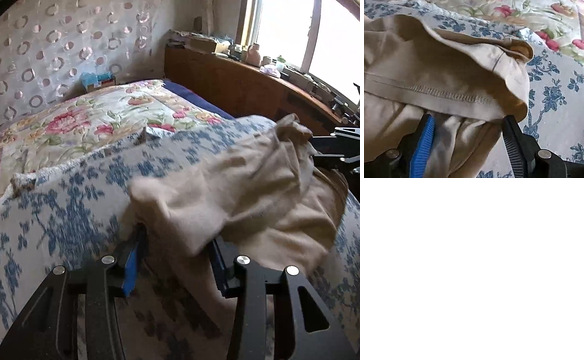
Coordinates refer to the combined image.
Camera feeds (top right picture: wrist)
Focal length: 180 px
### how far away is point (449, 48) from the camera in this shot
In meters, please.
It's about 0.138 m away.

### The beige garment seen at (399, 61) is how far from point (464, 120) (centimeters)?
It comes to 7.2 cm.

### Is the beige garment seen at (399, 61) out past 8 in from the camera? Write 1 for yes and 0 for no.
0

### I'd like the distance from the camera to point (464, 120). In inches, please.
The depth is 5.1 in.

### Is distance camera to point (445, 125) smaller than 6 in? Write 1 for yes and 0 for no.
1

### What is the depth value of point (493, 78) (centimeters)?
It's 13.0 cm away.

